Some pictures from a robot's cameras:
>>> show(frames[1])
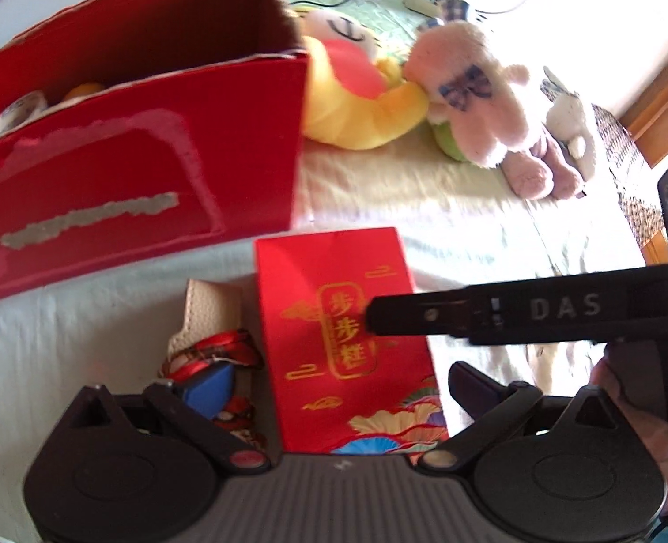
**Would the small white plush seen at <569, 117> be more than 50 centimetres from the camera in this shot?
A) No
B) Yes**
A)

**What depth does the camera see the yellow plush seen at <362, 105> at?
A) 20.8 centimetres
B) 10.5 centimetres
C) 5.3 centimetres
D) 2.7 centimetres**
A)

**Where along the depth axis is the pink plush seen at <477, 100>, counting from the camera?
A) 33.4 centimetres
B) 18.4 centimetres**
B)

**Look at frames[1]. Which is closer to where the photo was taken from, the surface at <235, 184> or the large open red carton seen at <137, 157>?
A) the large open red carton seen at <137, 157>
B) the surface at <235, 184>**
A)

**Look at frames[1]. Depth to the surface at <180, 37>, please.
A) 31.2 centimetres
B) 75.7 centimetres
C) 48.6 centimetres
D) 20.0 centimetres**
D)

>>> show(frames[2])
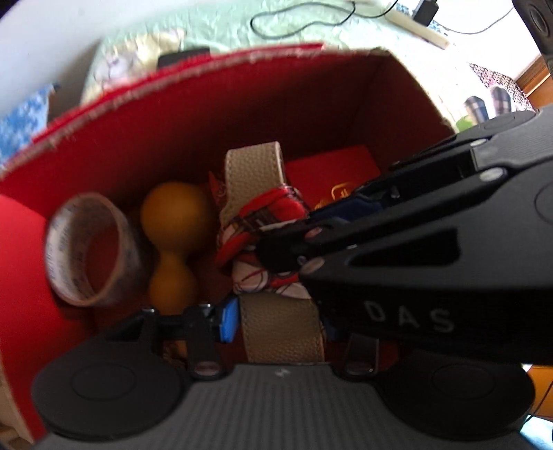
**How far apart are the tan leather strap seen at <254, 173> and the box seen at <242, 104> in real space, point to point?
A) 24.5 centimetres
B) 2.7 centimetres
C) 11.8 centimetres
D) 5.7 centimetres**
D)

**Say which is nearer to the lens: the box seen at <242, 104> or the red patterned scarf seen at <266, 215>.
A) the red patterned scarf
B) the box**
A)

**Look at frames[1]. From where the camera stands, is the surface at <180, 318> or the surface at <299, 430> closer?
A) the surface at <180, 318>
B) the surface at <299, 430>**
B)

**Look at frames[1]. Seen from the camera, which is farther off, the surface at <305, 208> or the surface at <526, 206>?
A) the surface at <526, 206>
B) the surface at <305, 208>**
A)

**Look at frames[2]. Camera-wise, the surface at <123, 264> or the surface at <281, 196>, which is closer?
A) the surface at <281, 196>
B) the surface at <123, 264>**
A)

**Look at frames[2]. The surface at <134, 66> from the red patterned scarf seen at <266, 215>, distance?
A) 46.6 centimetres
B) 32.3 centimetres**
B)

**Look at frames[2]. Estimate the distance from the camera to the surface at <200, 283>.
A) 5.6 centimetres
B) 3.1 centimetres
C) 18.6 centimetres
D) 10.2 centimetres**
C)

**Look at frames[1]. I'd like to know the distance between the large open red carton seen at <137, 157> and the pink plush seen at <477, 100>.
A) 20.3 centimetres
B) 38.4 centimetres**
A)

